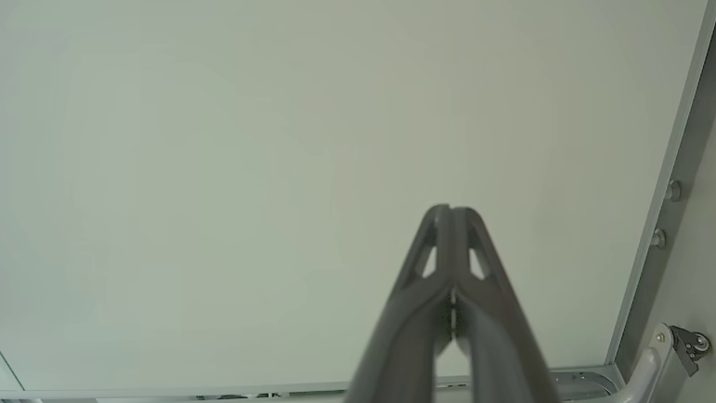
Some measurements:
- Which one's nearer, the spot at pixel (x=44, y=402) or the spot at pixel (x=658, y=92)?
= spot at pixel (x=658, y=92)
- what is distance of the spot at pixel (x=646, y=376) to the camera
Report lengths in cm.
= 70.2
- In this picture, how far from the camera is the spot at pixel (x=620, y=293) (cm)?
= 78.4
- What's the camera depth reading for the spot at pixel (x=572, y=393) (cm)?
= 84.5
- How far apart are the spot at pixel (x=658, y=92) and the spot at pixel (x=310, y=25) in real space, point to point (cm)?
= 50.0
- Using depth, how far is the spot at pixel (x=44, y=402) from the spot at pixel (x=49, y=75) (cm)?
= 64.5
